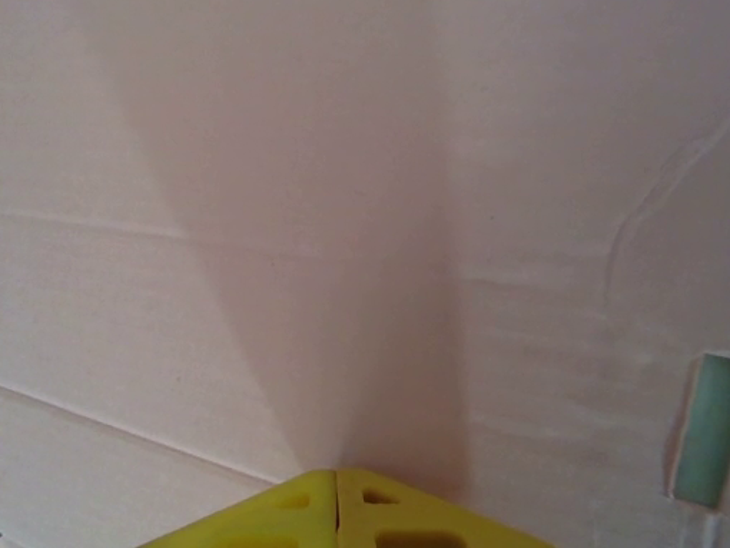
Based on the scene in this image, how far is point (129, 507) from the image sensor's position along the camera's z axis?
0.381 feet

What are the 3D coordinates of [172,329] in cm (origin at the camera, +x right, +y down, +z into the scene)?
(-3.6, 1.1, 10.4)

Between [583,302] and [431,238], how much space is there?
0.02m

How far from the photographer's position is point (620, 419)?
74mm

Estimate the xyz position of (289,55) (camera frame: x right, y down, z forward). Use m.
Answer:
(-0.011, -0.033, 0.085)

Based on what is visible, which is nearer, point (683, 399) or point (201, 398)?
point (683, 399)

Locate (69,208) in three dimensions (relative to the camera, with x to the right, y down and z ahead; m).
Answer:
(-0.060, -0.013, 0.110)

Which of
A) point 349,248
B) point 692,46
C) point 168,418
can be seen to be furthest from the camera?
point 168,418

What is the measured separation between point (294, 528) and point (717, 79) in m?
0.07

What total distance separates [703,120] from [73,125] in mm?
103

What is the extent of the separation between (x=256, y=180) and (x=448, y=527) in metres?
0.06

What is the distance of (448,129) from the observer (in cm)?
7.7

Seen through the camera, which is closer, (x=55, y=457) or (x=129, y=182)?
(x=129, y=182)

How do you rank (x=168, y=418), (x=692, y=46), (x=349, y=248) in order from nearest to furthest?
(x=692, y=46), (x=349, y=248), (x=168, y=418)

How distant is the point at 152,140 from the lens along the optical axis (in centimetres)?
9.8

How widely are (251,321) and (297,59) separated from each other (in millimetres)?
43

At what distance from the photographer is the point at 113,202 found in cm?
10.5

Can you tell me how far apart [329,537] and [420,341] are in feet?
0.10

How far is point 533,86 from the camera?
0.07 m

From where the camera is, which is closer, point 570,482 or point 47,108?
point 570,482

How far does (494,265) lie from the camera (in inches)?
3.04

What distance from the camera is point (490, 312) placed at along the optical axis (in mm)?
79

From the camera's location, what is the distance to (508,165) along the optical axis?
75 mm
